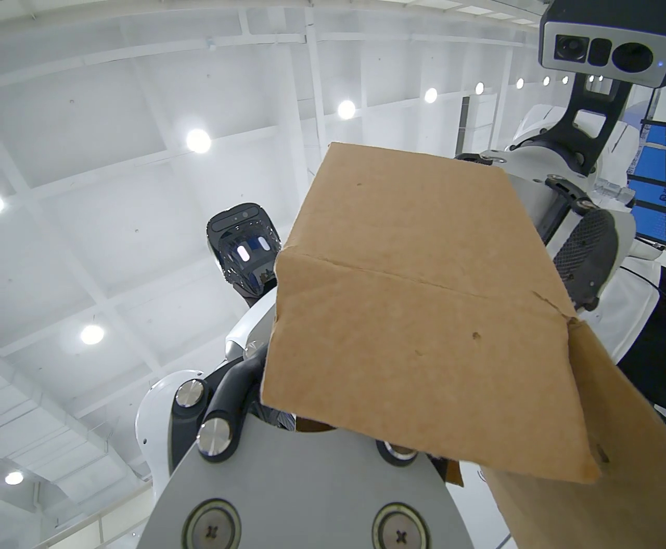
The point at <432, 220> appears at a camera distance of 0.07 meters.
Measured from the camera, the point at <461, 143> is 4.57 meters away.
The distance from the camera to the point at <74, 352> is 3.52 meters.
